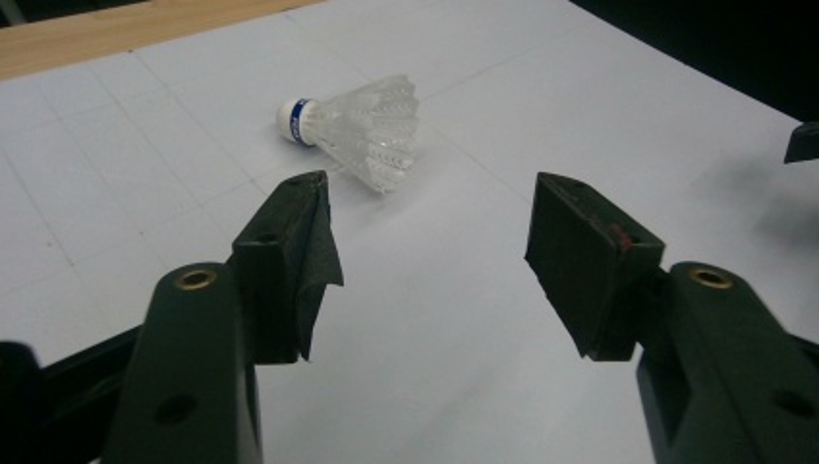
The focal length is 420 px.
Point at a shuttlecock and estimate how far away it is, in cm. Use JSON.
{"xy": [358, 128], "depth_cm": 20.5}
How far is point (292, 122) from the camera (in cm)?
23.7
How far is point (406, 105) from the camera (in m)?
0.239
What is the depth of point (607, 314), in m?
0.083
